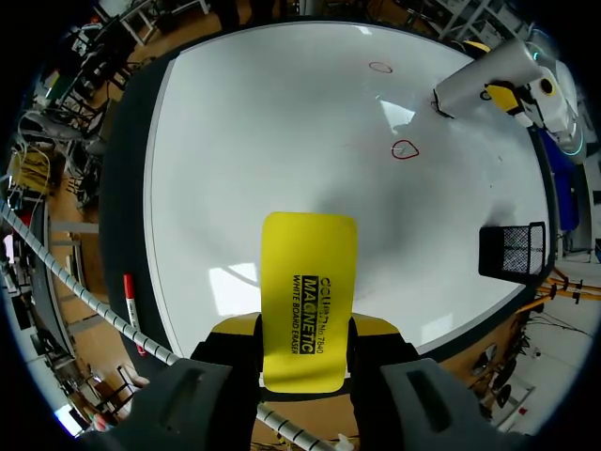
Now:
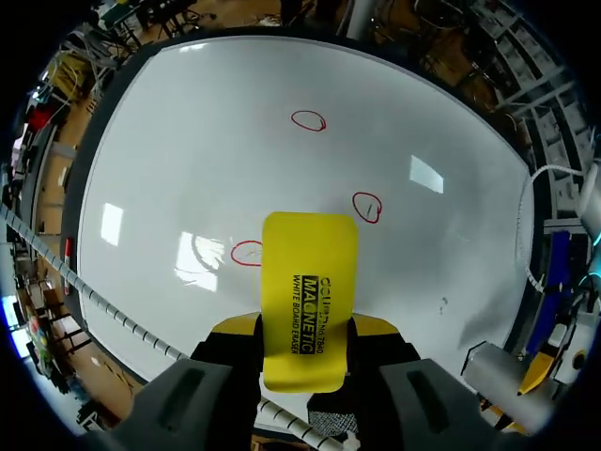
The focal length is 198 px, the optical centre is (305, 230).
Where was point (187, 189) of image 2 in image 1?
[327, 119]
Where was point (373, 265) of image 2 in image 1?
[461, 140]
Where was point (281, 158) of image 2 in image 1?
[383, 89]
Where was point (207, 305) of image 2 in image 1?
[392, 207]
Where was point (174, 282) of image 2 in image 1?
[352, 202]
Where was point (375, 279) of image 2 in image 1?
[466, 149]
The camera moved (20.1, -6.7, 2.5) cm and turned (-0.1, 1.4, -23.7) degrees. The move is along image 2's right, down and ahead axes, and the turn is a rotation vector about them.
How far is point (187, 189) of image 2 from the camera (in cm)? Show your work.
In image 1: (327, 119)
Lens distortion: too large to triangulate
Estimated depth ≈ 18.6 cm
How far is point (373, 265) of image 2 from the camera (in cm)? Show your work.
In image 1: (461, 140)
Lens distortion: too large to triangulate
Estimated depth ≈ 19.2 cm
